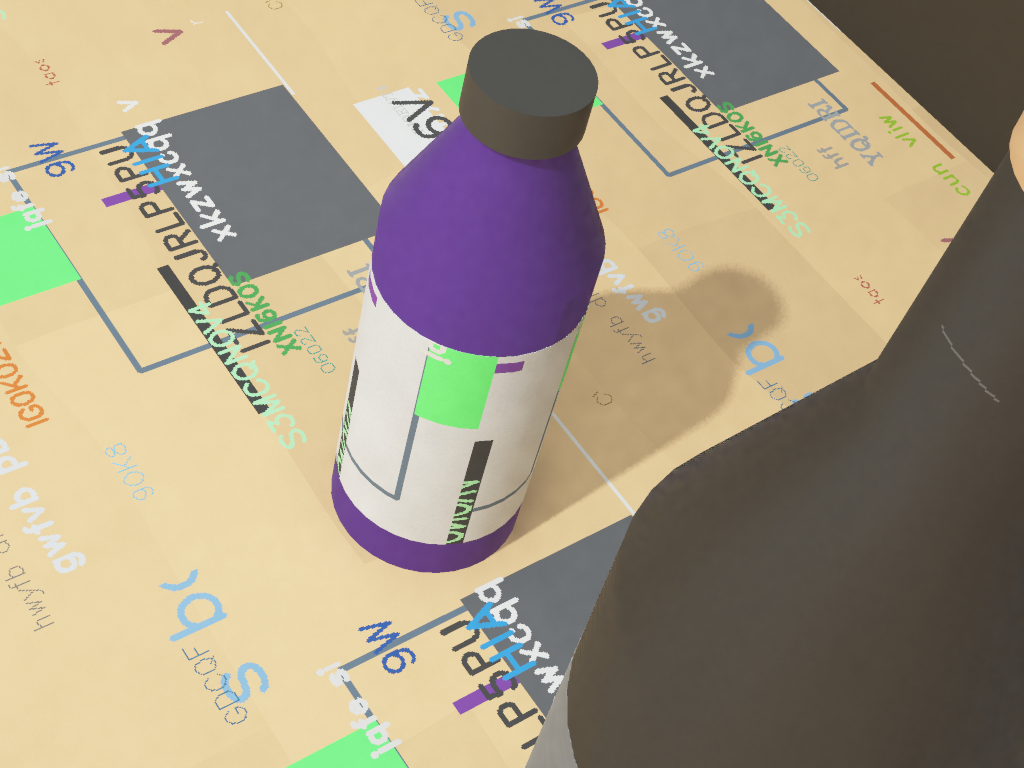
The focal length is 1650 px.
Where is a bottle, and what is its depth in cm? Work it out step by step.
Pixel: (471, 311)
Opposite edges: (369, 266), (578, 334)
Size in the image = √((578 − 369)² + (334 − 266)²) = 220 px
Actual size ≈ 5.5 cm
Depth = focal length × actual size ÷ size in the image = 1650 × 5.5 ÷ 220 = 41.2 cm
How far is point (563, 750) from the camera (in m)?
0.29
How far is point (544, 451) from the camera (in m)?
0.52
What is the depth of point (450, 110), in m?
0.61
